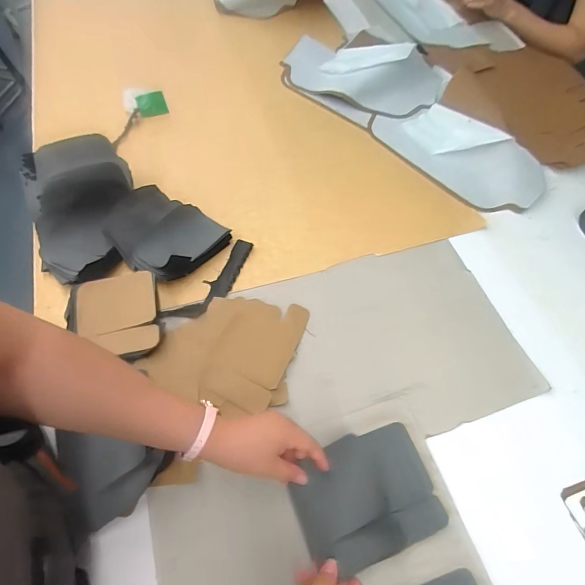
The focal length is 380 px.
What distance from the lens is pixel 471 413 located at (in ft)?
1.77

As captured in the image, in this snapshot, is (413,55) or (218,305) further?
(413,55)

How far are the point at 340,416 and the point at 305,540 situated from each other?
0.15m

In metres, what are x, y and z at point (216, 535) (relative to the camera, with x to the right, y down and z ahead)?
(-0.089, 0.286, 0.442)

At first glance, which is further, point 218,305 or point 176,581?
point 218,305

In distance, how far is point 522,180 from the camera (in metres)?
0.74

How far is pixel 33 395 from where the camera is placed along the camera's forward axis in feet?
1.02

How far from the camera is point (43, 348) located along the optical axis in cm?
31.0

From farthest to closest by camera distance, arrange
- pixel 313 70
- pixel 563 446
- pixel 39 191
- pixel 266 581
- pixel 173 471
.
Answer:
pixel 313 70 → pixel 39 191 → pixel 563 446 → pixel 173 471 → pixel 266 581

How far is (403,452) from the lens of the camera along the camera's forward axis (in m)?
0.51

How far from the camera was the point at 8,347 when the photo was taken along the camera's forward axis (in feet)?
0.96

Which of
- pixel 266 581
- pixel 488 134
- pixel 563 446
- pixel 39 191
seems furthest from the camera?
pixel 488 134

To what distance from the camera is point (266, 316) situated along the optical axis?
0.59 meters

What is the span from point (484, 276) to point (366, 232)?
218mm

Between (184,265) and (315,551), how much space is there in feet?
1.42

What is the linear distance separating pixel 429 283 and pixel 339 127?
41.7cm

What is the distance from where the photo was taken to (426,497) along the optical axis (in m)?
0.48

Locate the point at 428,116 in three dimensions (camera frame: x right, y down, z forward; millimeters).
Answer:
(306, -395, 845)

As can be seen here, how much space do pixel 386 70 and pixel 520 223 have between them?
0.46 metres

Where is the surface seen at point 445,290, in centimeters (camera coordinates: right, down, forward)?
(26.2, -0.4, 64.3)

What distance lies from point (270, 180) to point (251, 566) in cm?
62.7

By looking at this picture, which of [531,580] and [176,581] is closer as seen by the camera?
[176,581]

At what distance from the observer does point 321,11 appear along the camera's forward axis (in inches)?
41.13
